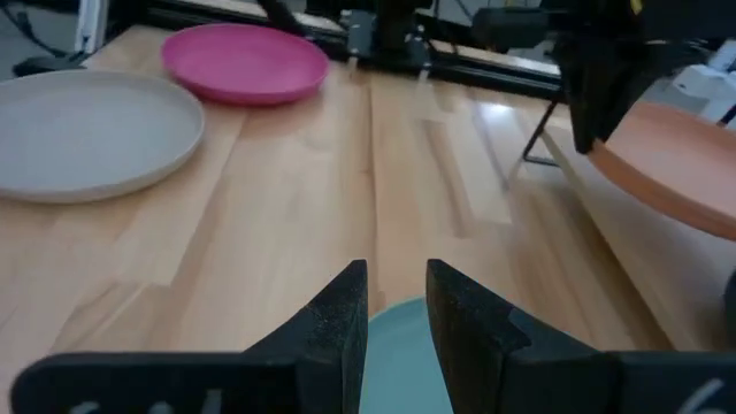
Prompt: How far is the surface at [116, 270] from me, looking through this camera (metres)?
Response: approx. 0.242 m

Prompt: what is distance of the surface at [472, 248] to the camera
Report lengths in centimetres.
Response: approx. 32.1 cm

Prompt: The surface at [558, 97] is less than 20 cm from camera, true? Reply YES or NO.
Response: NO

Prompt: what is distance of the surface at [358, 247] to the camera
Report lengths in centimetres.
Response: approx. 29.6 cm

